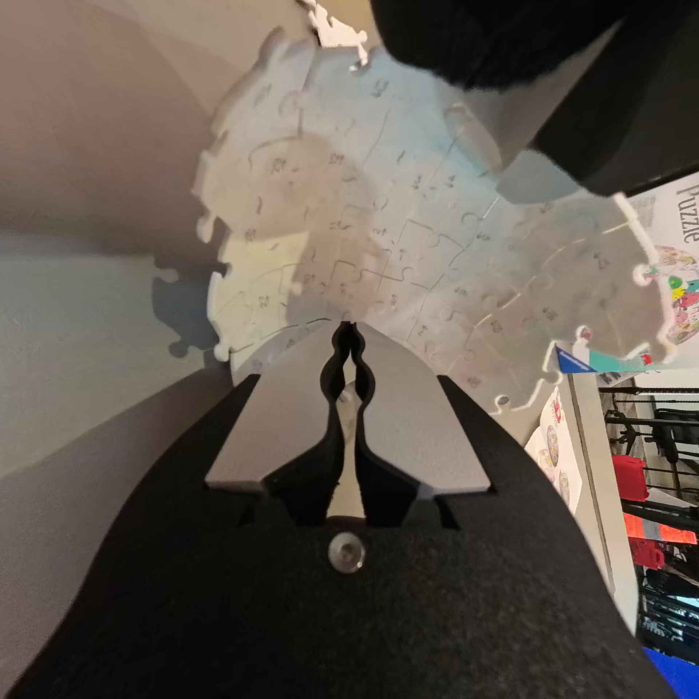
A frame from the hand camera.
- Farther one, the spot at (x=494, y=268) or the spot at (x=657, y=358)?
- the spot at (x=494, y=268)
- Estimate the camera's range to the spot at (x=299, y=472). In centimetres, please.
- 6.6 cm
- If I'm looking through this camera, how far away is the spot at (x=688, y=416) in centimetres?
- 333.2 cm
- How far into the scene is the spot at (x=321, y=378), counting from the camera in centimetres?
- 9.3 cm
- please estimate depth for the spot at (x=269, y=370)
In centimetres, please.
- 9.5 cm
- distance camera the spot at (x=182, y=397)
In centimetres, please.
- 10.1 cm
